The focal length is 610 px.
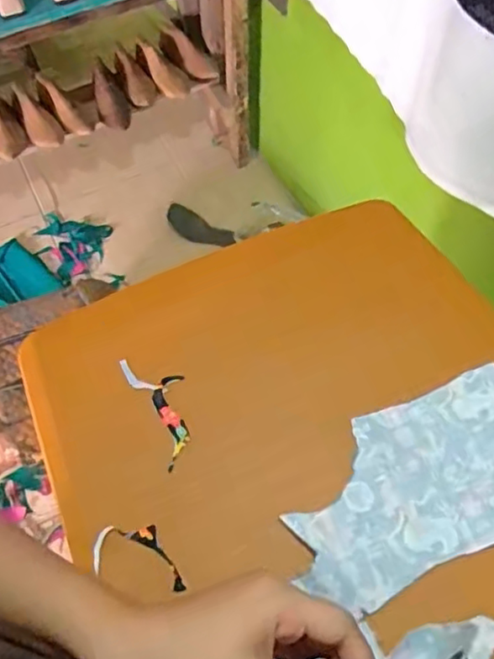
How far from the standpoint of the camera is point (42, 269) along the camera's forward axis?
153.3 cm

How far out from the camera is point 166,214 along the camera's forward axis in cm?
153.9

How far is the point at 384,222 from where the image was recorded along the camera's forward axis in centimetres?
72.8

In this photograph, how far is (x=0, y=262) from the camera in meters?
1.493

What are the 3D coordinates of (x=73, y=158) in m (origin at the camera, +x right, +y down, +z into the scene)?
(-0.494, -0.493, 1.690)

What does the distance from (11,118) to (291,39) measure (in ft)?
2.244

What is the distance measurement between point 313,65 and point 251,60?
145mm

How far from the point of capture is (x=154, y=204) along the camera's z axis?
1544 mm

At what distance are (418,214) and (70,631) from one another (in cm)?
106.9

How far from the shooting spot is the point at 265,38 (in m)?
1.278

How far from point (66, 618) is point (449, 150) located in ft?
2.440

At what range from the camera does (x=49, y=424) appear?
0.594 metres

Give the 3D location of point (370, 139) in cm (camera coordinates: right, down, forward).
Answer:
(29.7, -46.4, 145.5)

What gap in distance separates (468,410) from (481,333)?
0.176m

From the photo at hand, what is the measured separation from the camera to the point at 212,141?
1.711 m

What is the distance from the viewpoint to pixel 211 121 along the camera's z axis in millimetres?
1674

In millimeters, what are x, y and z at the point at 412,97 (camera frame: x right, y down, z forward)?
(239, -340, 871)
